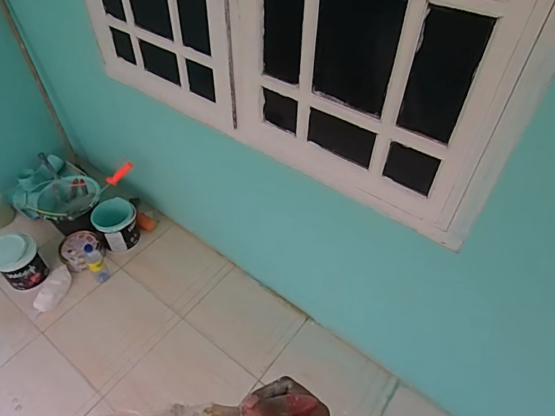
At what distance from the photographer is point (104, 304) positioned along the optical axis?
66.44 inches

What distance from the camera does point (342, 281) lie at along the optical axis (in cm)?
171.7

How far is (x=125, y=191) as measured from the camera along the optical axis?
2046mm

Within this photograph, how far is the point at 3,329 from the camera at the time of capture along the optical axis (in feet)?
5.273

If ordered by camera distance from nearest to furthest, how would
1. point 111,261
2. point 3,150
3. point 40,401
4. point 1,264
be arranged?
point 40,401 → point 1,264 → point 111,261 → point 3,150

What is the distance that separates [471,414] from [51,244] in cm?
185.9

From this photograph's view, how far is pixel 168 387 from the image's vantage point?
4.980 feet

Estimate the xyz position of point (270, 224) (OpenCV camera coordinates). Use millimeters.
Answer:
(-32, 69, 1762)

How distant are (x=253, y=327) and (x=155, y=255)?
57.4 cm

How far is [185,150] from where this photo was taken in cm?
182.0

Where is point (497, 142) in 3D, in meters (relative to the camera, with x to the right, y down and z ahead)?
(0.406, -0.121, 0.799)

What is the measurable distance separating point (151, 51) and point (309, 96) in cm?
62.4

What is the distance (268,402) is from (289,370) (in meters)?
1.206

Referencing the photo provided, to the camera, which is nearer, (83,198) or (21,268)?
(21,268)

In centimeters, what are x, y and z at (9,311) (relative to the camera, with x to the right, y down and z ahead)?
(-111.1, 42.9, 164.9)

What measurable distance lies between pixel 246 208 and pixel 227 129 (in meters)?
0.560

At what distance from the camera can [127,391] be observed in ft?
4.837

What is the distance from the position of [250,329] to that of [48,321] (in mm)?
826

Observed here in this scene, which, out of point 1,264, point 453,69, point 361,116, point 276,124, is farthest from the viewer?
point 1,264

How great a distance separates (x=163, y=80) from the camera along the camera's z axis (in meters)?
1.380

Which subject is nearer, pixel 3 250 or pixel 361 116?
pixel 361 116

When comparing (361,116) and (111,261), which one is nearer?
(361,116)

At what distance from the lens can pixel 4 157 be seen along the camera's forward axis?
6.747ft
